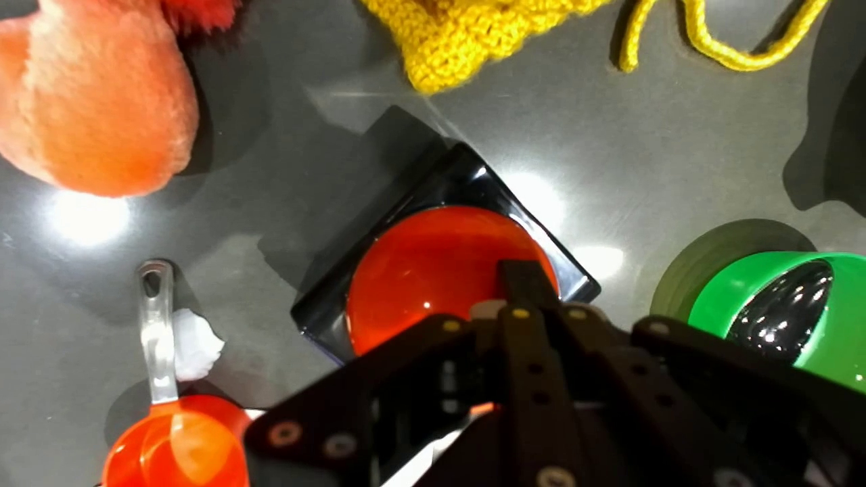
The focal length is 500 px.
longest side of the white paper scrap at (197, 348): 3.9 cm.
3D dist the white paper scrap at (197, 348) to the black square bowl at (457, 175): 18.8 cm.
